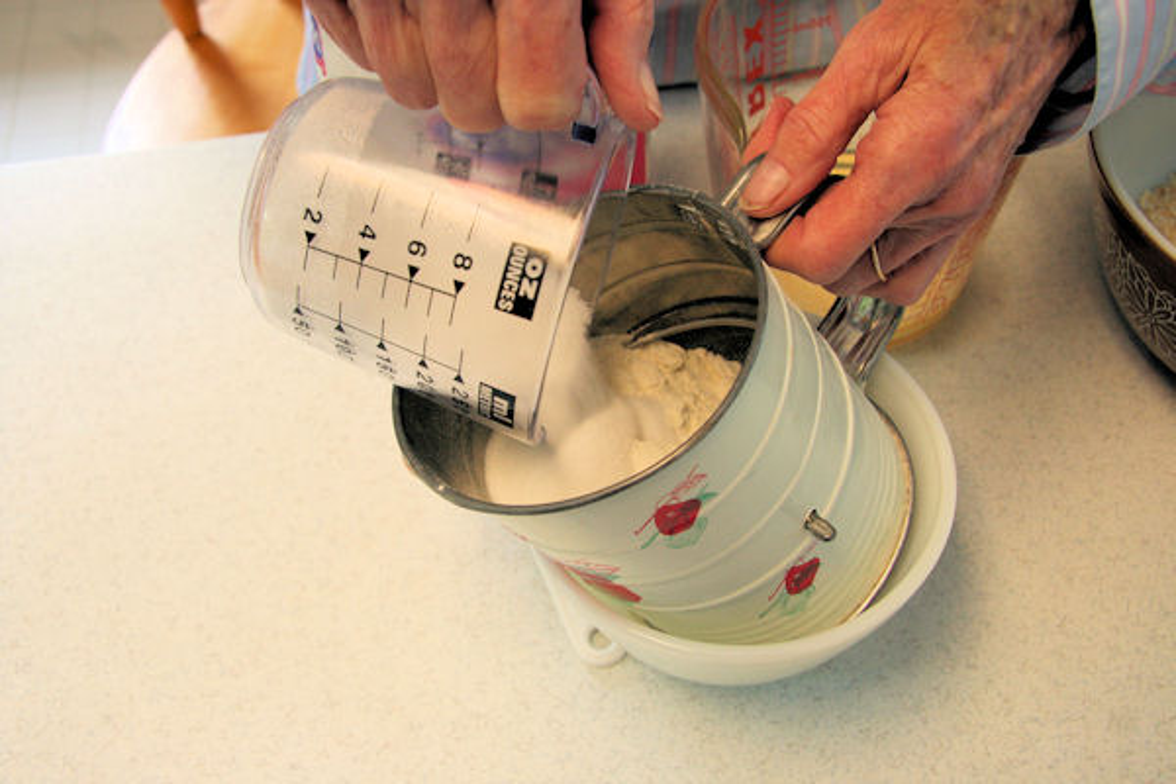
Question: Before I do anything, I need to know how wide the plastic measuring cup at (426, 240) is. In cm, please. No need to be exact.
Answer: ~8 centimeters

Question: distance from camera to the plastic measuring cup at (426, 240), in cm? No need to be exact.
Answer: ~36 centimeters

